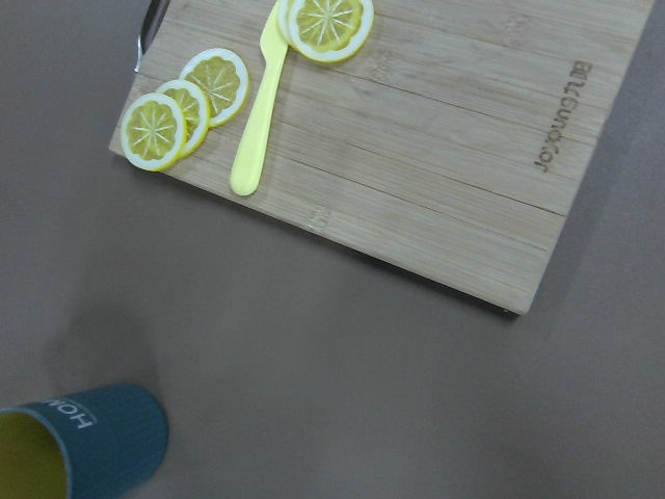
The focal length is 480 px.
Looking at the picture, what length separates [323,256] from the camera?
0.337m

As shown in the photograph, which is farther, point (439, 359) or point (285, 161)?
point (285, 161)

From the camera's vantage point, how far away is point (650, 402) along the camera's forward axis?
0.276m

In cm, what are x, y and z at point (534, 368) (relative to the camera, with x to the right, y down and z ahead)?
(12.3, 7.4, 29.4)

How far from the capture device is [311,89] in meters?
0.332

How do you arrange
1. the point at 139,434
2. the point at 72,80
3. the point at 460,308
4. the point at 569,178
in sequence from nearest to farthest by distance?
the point at 569,178 < the point at 460,308 < the point at 139,434 < the point at 72,80

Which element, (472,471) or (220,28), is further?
(220,28)

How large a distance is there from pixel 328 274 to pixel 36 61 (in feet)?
1.082

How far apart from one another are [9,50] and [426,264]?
421mm

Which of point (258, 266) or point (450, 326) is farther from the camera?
point (258, 266)

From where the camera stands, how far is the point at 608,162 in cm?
29.2

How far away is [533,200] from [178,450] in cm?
30.2

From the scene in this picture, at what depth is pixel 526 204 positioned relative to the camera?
28.8 centimetres

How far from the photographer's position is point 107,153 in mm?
394

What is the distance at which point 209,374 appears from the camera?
35.3cm

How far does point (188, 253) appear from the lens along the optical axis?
366 mm

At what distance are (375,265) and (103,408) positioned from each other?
20.3 cm

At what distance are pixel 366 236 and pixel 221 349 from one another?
0.137 meters

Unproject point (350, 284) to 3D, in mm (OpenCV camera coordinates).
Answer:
(12, 25, 330)

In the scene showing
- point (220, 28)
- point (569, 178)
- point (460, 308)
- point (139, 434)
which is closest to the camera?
point (569, 178)

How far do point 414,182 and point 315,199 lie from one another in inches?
2.63

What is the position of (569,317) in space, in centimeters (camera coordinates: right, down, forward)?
(14.3, 4.2, 29.1)

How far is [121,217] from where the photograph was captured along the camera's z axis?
15.17 inches
